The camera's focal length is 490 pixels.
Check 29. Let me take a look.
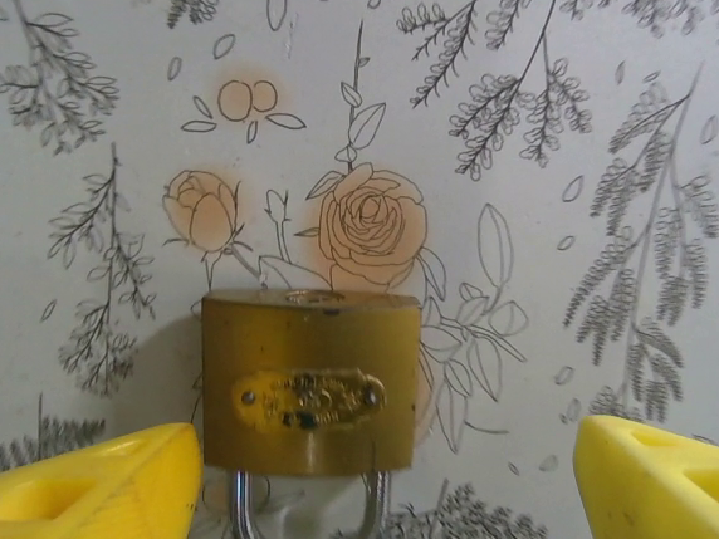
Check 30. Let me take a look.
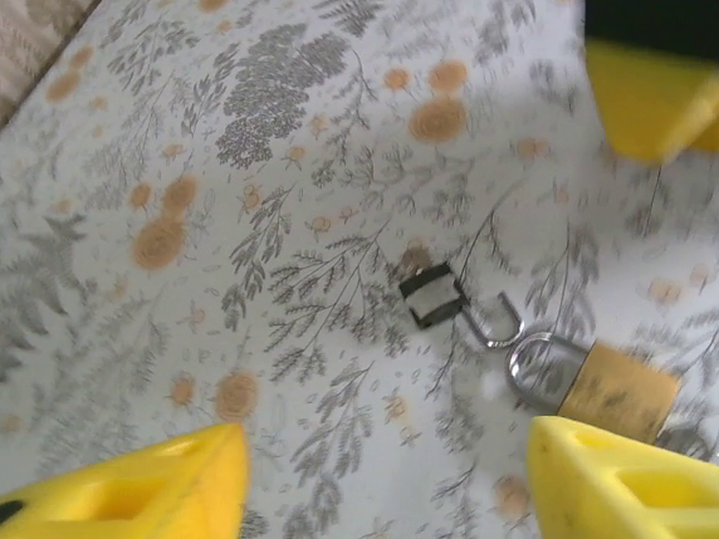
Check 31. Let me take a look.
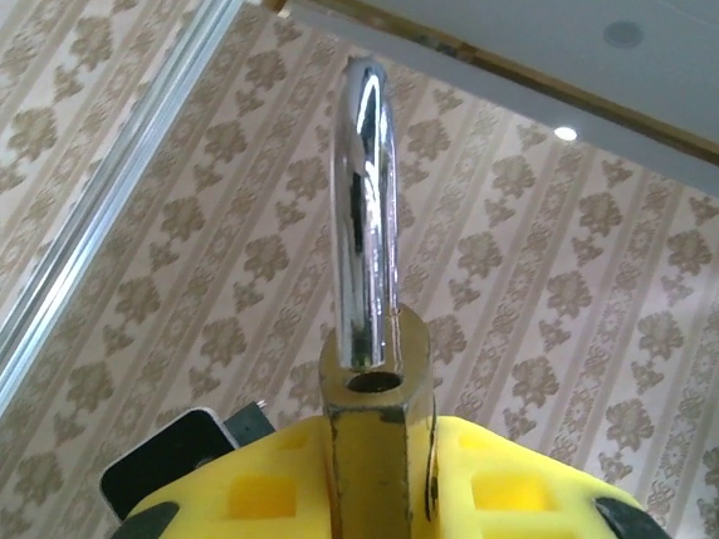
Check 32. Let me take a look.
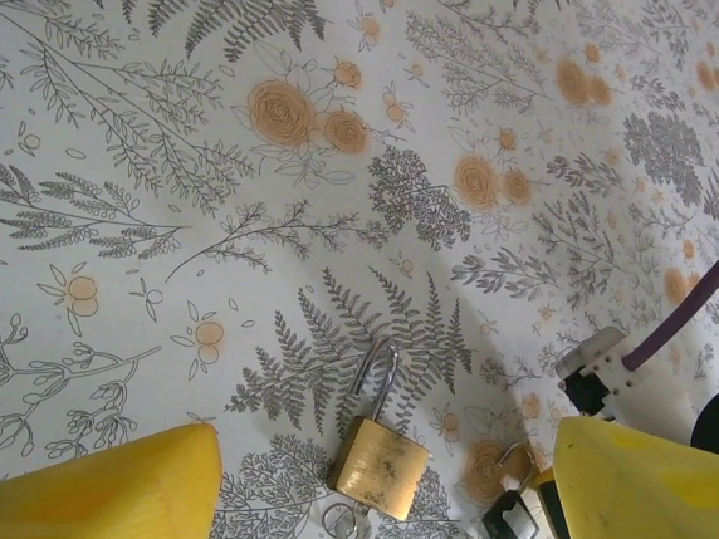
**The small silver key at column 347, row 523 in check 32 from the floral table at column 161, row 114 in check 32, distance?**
23.1 centimeters.

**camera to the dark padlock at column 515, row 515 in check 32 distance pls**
29.8 centimeters.

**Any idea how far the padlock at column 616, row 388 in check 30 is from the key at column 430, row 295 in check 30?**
10.0 centimeters.

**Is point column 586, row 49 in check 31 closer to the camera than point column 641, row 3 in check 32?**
Nope.

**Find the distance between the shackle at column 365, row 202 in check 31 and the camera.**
6.3 centimeters.

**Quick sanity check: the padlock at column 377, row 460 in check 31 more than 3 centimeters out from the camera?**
Yep.

